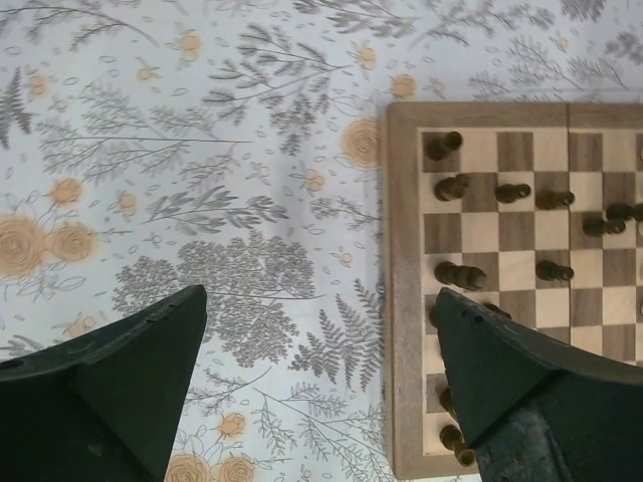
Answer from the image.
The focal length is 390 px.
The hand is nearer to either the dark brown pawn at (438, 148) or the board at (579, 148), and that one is the dark brown pawn.
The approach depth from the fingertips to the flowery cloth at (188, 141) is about 7 inches.
